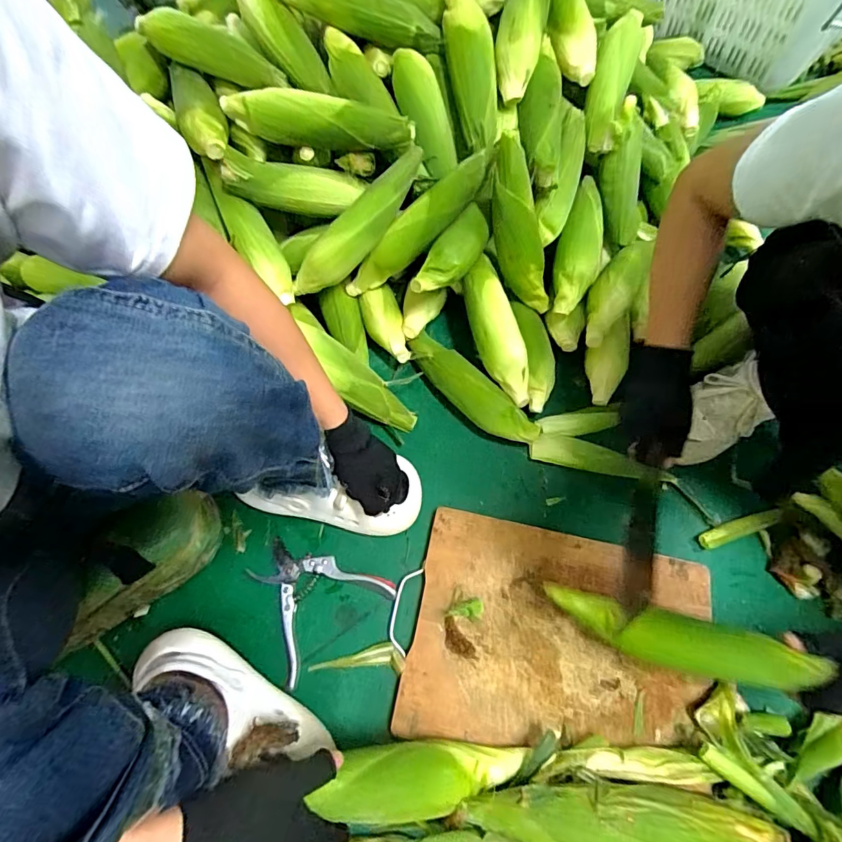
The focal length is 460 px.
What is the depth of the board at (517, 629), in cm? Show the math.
Opposite edges: (397, 683), (708, 683)
Actual size ≈ 39.5 cm
Size in pixels = 708 - 397 = 311 px
Distance = focal length · actual size / size in pixels = 460 · 39.5 / 311 = 58.4 cm
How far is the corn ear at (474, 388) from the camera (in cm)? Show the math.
Opposite edges: (414, 340), (528, 444)
Actual size ≈ 23.8 cm
Size in pixels = √((528 - 414)² + (444 - 340)²) = 154 px
Distance = focal length · actual size / size in pixels = 460 · 23.8 / 154 = 71.1 cm
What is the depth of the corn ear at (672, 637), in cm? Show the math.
Opposite edges: (551, 600), (836, 675)
Actual size ≈ 33.4 cm
Size in pixels = √((836 - 551)² + (675 - 600)²) = 295 px
Distance = focal length · actual size / size in pixels = 460 · 33.4 / 295 = 52.1 cm
